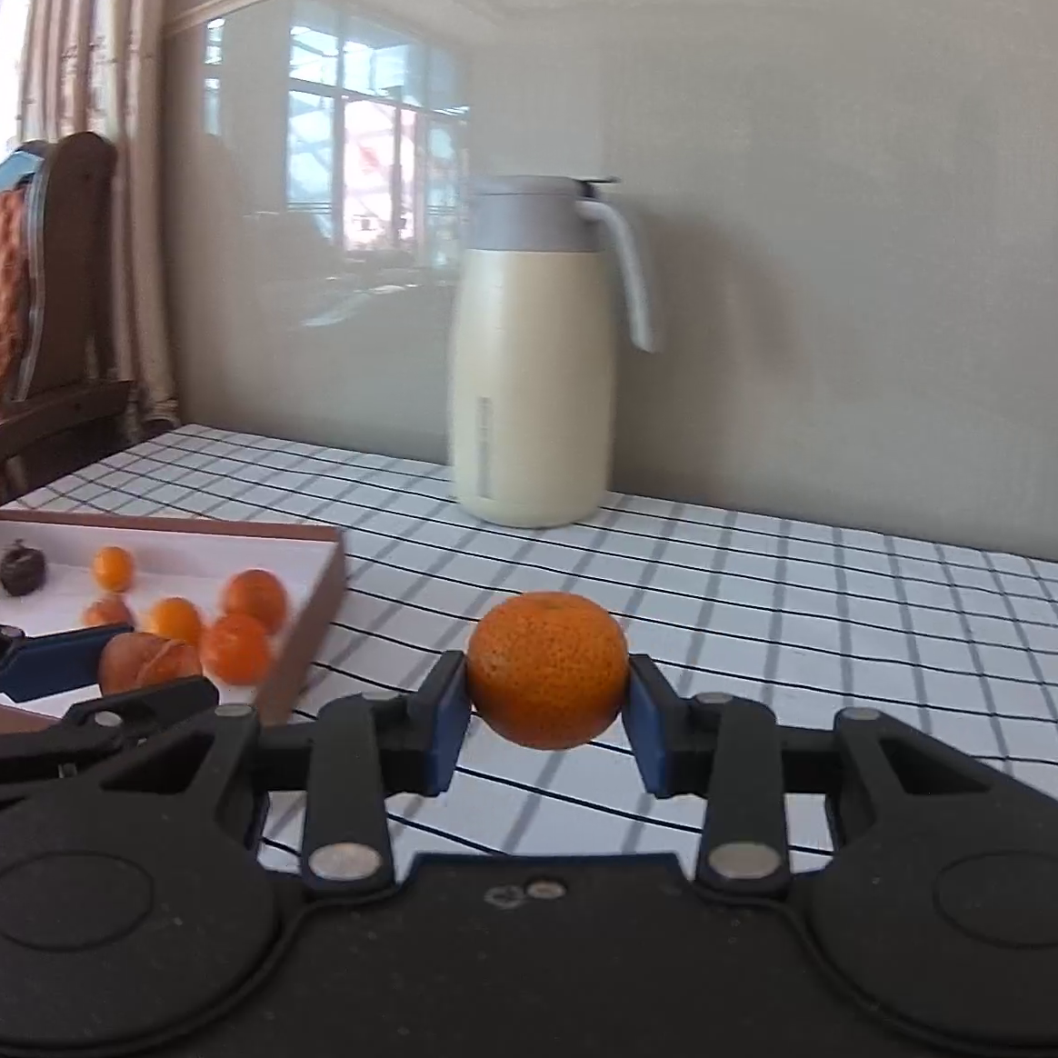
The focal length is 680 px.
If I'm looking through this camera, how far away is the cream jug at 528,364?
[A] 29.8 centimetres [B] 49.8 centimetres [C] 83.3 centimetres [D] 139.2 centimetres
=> [B]
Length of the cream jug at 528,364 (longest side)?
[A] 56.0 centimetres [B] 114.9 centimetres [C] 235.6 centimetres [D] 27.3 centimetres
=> [D]
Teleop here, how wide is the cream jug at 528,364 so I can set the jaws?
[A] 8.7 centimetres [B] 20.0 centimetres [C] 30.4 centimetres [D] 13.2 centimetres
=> [D]
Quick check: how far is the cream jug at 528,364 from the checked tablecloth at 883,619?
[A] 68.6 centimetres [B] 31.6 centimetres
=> [B]
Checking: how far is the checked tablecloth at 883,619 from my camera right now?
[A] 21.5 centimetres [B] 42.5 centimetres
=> [B]
